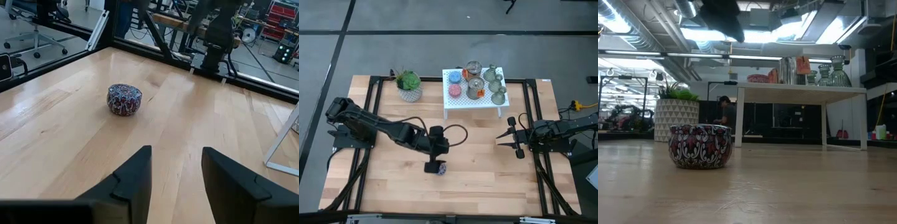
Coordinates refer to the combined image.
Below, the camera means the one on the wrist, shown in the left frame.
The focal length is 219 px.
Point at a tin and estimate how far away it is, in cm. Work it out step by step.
Pixel: (124, 99)
Edge pixels: (107, 97), (141, 103)
Size in pixels = sqrt((141 - 107)^2 + (103 - 97)^2) = 35 px
Real size ≈ 6.0 cm
Distance = focal length * real size / size in pixels = 219 * 6.0 / 35 = 37.5 cm
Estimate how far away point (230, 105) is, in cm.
55.1
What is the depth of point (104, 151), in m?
0.304
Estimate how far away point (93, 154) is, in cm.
29.3
